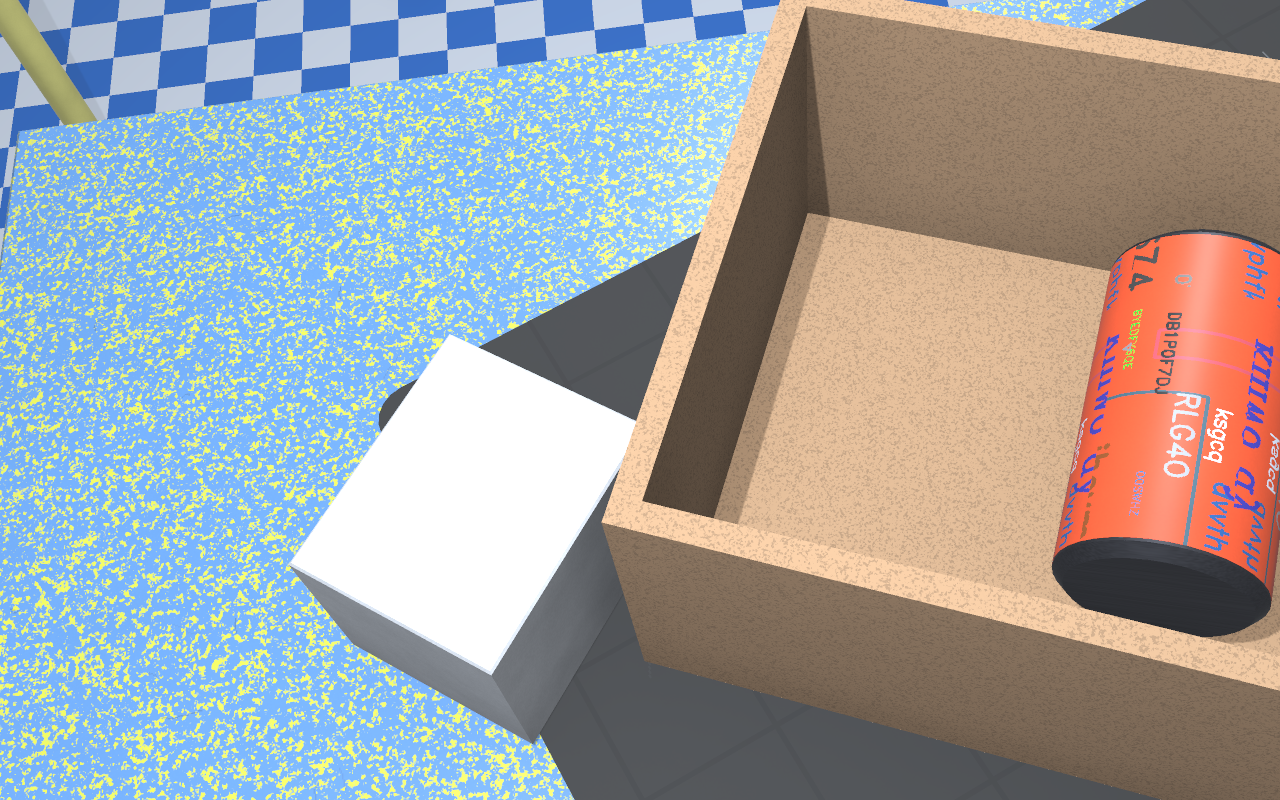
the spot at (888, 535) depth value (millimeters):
532
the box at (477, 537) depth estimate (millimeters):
466
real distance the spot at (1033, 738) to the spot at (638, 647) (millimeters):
135
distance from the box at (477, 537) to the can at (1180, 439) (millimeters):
218
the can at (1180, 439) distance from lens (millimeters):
467
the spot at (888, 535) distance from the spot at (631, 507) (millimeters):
145
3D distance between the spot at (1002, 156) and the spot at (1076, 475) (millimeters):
118
